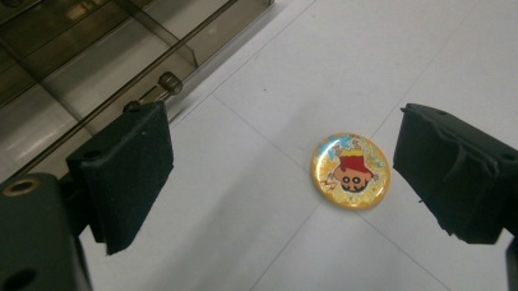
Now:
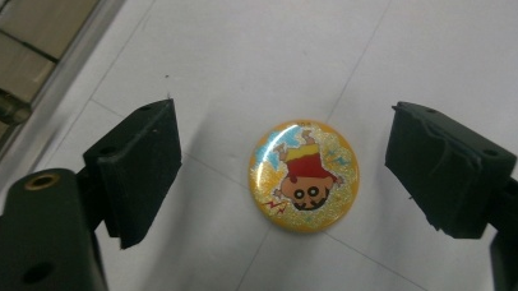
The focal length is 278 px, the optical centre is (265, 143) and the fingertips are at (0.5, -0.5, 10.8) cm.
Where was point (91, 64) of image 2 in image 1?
[217, 73]
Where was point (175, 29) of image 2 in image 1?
[276, 63]
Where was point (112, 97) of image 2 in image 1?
[226, 95]
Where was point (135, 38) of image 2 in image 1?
[249, 64]
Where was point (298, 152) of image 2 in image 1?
[349, 152]
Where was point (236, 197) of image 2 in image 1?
[299, 176]
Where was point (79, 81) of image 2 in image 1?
[207, 81]
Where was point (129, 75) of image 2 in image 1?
[240, 85]
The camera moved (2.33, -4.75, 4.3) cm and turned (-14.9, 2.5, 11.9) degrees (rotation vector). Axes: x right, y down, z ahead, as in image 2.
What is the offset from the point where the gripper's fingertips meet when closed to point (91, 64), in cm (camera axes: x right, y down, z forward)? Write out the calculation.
In image 1: (217, 73)
Lens distortion: small
Without the rotation = (217, 73) rotated by (14.9, -2.5, -11.9) degrees = (176, 3)
Disparity in x = 176 - 91 = 85 px
Pixels from centre = 176 - 265 = -89 px
Depth = (focal length × move right - pixels from centre × move ahead) / disparity = (278 × 2.33 - (-89) × 4.3) / 85 = (647.74 - (-382.7)) / 85 = 1030.44 / 85 = 12.1 cm
Right of the camera = (x - centre x) × depth / focal length = (91 - 265) × 12.1 / 278 = -7.6 cm
Down from the camera = (y - centre y) × depth / focal length = (64 - 143) × 12.1 / 278 = -3.4 cm
Offset = (right, down, depth) - fingertips = (-7.6, -3.4, 12.1) - (0.5, -0.5, 10.8) = (-8.1, -2.9, 1.3) cm
If I closed now, would that point be between the fingertips? no
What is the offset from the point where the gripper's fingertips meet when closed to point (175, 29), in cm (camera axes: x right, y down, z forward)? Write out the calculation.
In image 1: (276, 63)
Lens distortion: small
Without the rotation = (276, 63) rotated by (14.9, -2.5, -11.9) degrees = (238, -23)
Disparity in x = 238 - 175 = 63 px
Pixels from centre = 238 - 265 = -27 px
Depth = (focal length × move right - pixels from centre × move ahead) / disparity = (278 × 2.33 - (-27) × 4.3) / 63 = (647.74 - (-116.1)) / 63 = 763.84 / 63 = 12.1 cm
Right of the camera = (x - centre x) × depth / focal length = (175 - 265) × 12.1 / 278 = -3.9 cm
Down from the camera = (y - centre y) × depth / focal length = (29 - 143) × 12.1 / 278 = -5.0 cm
Offset = (right, down, depth) - fingertips = (-3.9, -5.0, 12.1) - (0.5, -0.5, 10.8) = (-4.4, -4.5, 1.3) cm
If I closed now, would that point be between the fingertips? no
